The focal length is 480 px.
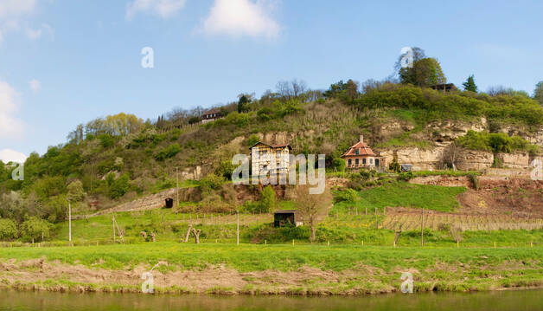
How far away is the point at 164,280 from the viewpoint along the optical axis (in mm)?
32441

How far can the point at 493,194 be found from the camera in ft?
232

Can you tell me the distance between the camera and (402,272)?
32469 mm

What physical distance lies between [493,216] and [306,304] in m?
39.8

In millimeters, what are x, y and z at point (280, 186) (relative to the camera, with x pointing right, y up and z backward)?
(1322, -4528, -67112)

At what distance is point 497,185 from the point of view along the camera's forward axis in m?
73.3

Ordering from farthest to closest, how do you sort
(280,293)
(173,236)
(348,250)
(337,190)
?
1. (337,190)
2. (173,236)
3. (348,250)
4. (280,293)

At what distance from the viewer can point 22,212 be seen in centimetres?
6354

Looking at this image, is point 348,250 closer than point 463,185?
Yes

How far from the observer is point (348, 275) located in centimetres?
3186

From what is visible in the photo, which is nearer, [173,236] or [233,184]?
[173,236]

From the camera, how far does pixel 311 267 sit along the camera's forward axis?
3310 centimetres

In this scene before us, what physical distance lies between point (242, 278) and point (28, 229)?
36.7 metres

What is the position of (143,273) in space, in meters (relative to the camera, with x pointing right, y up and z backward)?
(-9.01, -8.37, -33.23)

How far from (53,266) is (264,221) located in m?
23.0

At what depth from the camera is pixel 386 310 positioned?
82.3 feet

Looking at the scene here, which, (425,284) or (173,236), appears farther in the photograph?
(173,236)

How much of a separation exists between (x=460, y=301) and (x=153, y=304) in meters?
18.2

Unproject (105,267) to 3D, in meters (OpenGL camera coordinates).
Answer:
(-12.33, -8.37, -35.10)

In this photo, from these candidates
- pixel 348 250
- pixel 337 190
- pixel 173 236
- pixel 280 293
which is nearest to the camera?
pixel 280 293

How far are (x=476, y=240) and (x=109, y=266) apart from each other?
1350 inches

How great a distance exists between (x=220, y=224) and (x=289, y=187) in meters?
15.4

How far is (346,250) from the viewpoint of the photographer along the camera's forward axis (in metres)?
37.6
